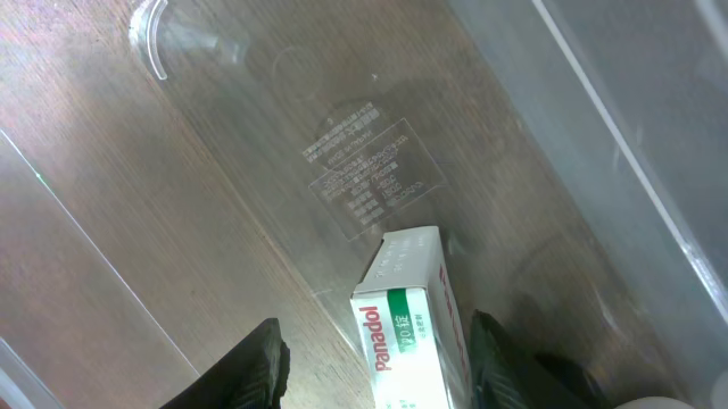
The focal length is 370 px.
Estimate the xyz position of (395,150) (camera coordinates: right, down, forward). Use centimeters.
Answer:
(1.4, -2.1, 15.0)

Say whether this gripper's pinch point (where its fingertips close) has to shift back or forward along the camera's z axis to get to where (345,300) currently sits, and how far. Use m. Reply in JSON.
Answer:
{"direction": "forward", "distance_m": 0.075}

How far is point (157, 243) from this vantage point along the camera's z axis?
0.596 ft

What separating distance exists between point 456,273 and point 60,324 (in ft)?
0.723

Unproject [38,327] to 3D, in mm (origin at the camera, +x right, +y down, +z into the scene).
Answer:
(-186, 72, 211)

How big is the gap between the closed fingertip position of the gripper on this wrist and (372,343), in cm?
1.2

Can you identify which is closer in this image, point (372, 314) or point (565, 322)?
point (372, 314)

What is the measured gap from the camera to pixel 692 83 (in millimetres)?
126

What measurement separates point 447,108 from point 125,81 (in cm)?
14.2

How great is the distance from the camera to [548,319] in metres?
0.155

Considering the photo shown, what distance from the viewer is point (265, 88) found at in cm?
15.3

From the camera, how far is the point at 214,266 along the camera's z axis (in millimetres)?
179

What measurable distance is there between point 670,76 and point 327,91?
123 mm

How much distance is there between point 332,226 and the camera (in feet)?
0.534

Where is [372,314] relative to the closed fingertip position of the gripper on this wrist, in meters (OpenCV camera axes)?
(0.003, -0.004, 0.008)

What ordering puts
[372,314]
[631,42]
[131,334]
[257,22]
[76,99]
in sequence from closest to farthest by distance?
[372,314]
[631,42]
[257,22]
[76,99]
[131,334]

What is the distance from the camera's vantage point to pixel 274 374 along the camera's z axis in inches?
3.25

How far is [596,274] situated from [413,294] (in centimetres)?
9.3

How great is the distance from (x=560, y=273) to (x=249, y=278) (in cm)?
13.8

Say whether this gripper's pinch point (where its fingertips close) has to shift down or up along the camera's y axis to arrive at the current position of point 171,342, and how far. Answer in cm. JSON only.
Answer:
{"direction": "down", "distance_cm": 4.0}

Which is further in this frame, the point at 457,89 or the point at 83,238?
the point at 83,238

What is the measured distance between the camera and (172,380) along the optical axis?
20.2cm

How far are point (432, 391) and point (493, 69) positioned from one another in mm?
112

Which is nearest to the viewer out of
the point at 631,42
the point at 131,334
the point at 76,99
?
the point at 631,42

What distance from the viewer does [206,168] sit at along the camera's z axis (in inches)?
6.58

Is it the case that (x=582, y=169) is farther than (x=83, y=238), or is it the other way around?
(x=83, y=238)

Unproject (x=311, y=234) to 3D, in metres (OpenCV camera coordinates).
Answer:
(-0.022, 0.014, 0.165)
